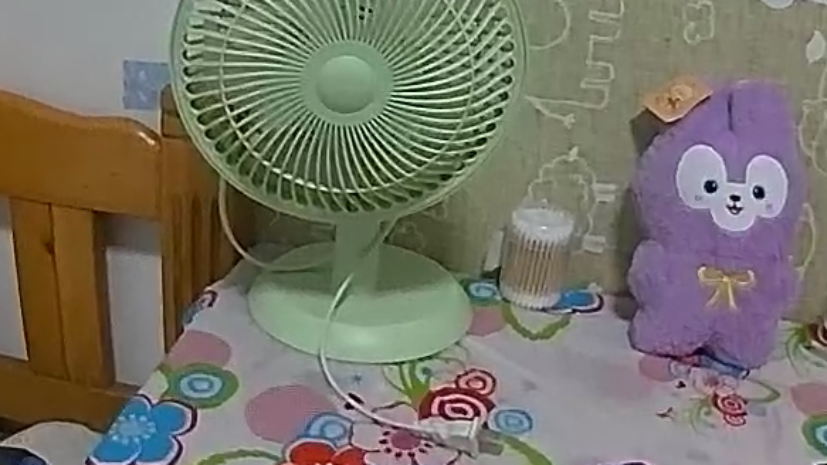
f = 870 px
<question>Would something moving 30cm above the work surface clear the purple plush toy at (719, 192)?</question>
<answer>yes</answer>
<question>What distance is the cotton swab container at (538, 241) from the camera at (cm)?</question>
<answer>70.0cm</answer>
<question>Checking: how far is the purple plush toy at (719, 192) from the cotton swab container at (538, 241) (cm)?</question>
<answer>15.2cm</answer>
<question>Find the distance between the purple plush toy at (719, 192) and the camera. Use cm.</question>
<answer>63.6cm</answer>
